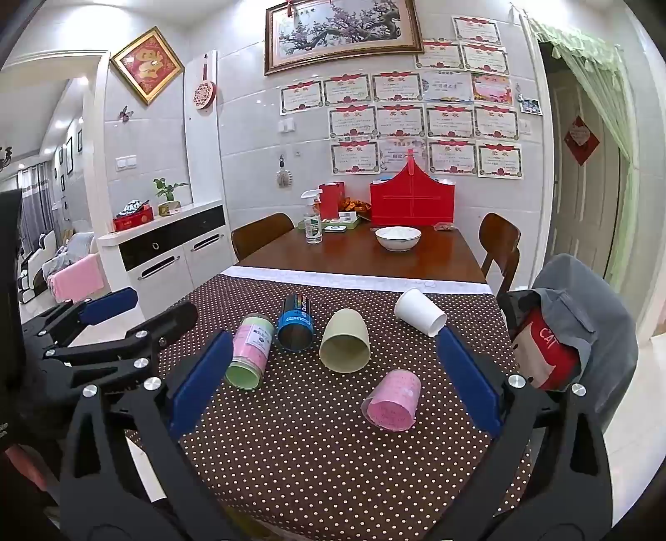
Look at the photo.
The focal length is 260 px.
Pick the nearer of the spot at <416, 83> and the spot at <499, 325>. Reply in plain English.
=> Between the spot at <416, 83> and the spot at <499, 325>, the one that comes first in depth is the spot at <499, 325>.
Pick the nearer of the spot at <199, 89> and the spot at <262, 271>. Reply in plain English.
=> Between the spot at <199, 89> and the spot at <262, 271>, the one that comes first in depth is the spot at <262, 271>.
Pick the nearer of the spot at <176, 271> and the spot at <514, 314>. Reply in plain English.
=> Between the spot at <176, 271> and the spot at <514, 314>, the one that comes first in depth is the spot at <514, 314>.
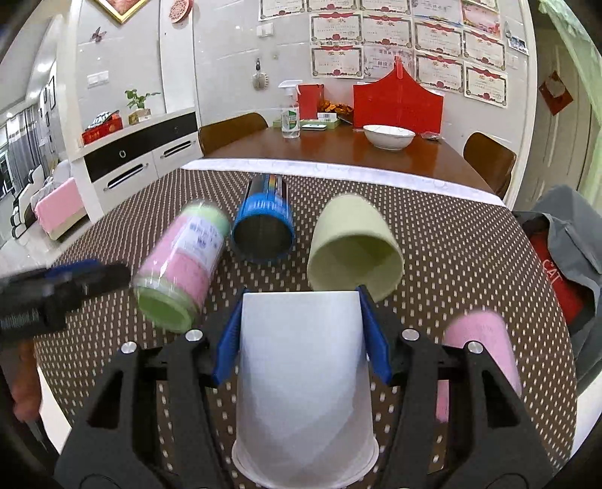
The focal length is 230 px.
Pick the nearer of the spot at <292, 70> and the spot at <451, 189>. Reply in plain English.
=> Between the spot at <292, 70> and the spot at <451, 189>, the one that comes first in depth is the spot at <451, 189>.
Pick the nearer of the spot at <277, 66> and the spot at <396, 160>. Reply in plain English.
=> Between the spot at <277, 66> and the spot at <396, 160>, the one that comes first in depth is the spot at <396, 160>.
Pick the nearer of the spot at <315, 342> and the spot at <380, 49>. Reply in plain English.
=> Between the spot at <315, 342> and the spot at <380, 49>, the one that comes first in depth is the spot at <315, 342>.
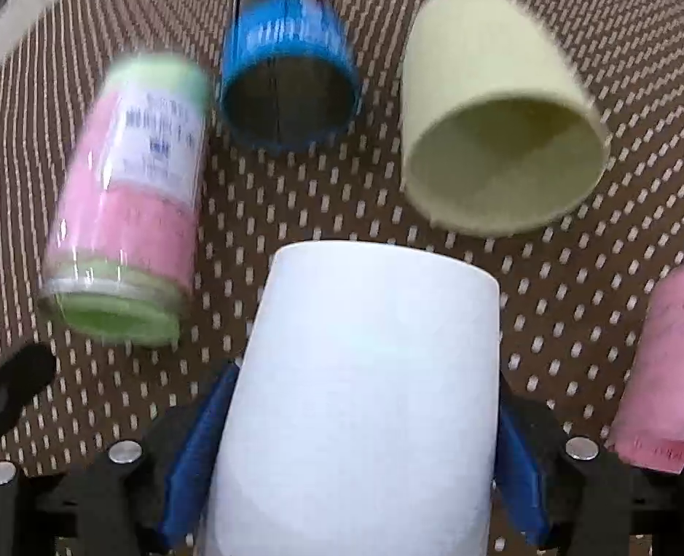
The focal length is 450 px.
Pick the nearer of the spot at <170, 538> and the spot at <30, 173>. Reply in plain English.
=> Between the spot at <170, 538> and the spot at <30, 173>, the one that comes first in depth is the spot at <170, 538>.
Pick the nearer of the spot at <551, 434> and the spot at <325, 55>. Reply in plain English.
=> Between the spot at <551, 434> and the spot at <325, 55>, the one that comes first in depth is the spot at <551, 434>.
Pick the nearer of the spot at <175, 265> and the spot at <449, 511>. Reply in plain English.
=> Between the spot at <175, 265> and the spot at <449, 511>, the one that comes first in depth is the spot at <449, 511>.
